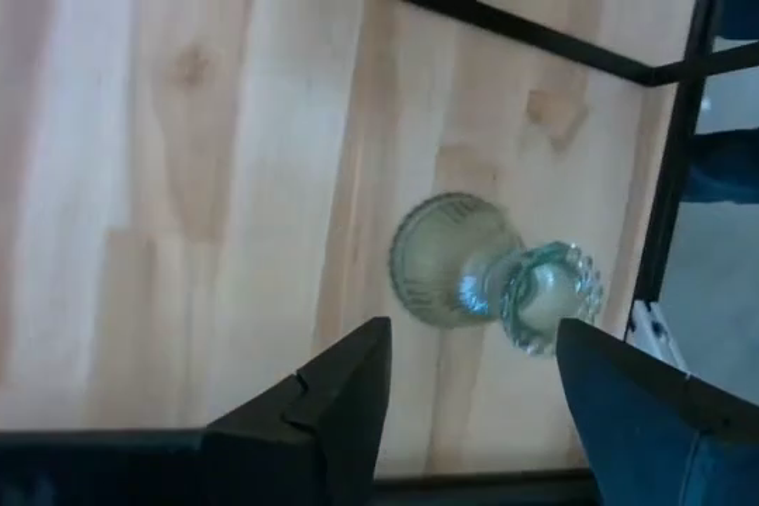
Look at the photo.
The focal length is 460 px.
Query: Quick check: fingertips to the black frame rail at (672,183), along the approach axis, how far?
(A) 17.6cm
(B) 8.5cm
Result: (A) 17.6cm
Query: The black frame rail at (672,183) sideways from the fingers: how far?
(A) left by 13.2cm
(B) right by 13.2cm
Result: (B) right by 13.2cm
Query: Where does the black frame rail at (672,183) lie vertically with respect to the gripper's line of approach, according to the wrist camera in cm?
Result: up by 0.4cm
